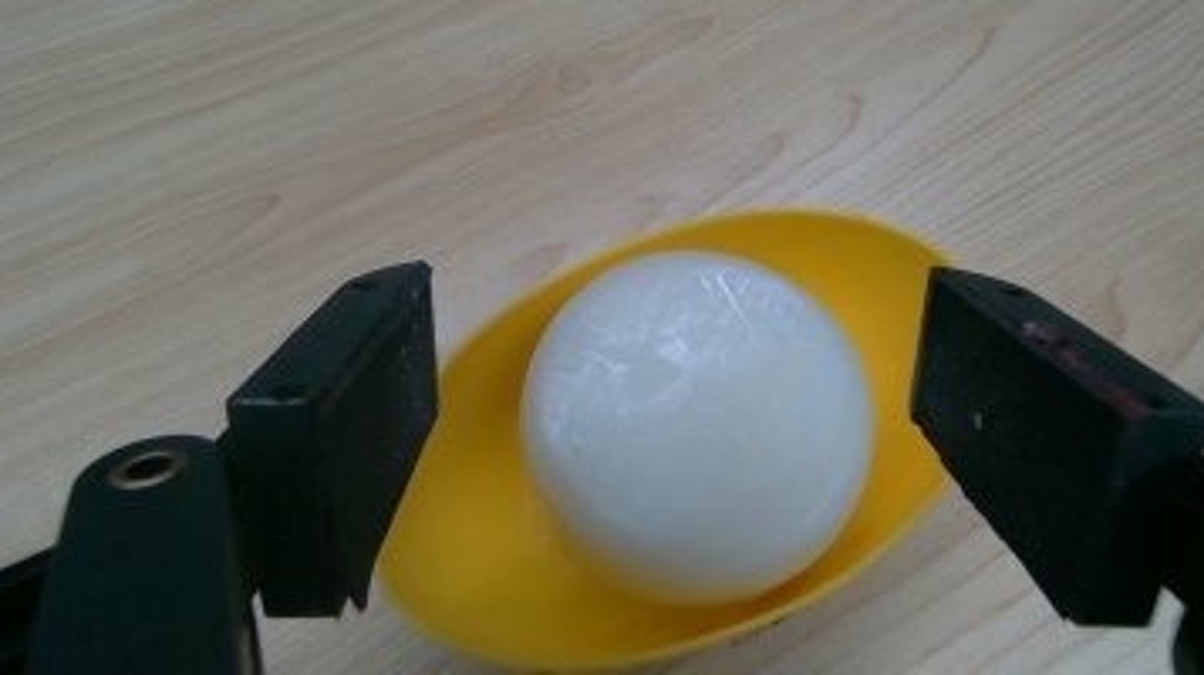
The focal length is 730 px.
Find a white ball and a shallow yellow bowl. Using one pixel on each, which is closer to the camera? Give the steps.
White ball: at (699, 420), depth ≈ 12.6 cm
Shallow yellow bowl: at (831, 258), depth ≈ 16.2 cm
Compare the depths: 12.6 < 16.2
Answer: white ball
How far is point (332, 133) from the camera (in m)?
0.243
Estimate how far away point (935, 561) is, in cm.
17.6
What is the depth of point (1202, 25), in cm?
26.9
